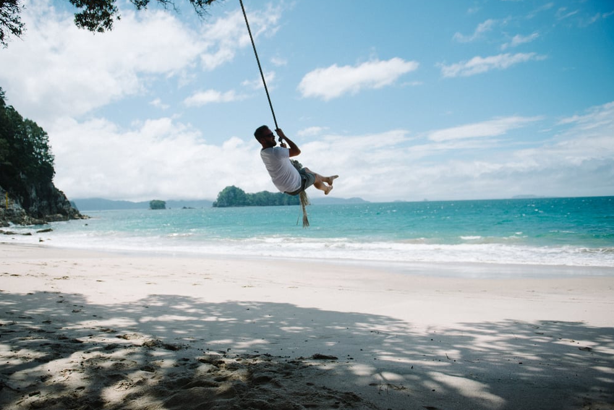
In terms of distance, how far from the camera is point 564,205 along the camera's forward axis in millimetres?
62422

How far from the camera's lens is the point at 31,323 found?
3.98 meters

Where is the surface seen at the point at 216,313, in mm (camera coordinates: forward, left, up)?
(5256, 1354, -1622)

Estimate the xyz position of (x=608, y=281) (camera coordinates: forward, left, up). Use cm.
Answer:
(849, -728, -183)

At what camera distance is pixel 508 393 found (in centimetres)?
250

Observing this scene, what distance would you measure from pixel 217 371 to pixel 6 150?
49760 mm

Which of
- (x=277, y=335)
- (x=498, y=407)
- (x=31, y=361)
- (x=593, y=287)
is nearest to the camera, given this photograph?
(x=498, y=407)

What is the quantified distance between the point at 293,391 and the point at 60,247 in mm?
19016

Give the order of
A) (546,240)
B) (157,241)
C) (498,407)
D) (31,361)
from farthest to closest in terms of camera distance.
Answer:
(157,241) > (546,240) > (31,361) > (498,407)

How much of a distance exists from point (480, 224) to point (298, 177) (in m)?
28.2

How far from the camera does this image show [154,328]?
4308mm

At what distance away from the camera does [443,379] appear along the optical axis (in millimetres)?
2706

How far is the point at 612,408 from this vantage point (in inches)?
90.1

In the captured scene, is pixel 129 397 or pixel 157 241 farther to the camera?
pixel 157 241

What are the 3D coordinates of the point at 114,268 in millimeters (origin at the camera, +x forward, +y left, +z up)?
(9622, 5305, -1733)

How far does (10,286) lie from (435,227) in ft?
83.1

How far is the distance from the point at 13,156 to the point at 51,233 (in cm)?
2335

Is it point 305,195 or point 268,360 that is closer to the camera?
point 268,360

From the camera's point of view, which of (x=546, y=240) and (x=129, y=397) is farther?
(x=546, y=240)

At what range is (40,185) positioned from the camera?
4880 cm

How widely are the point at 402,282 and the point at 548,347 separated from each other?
4907 millimetres

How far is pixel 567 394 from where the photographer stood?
8.15 feet

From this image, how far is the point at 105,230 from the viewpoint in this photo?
30.2 m
